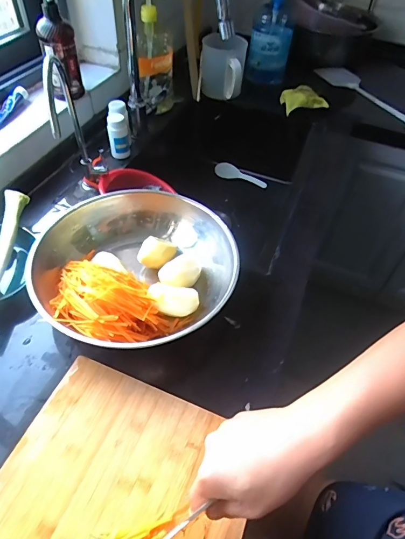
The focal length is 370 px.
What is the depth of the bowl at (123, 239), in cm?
58.9
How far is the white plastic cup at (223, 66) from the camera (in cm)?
101.3
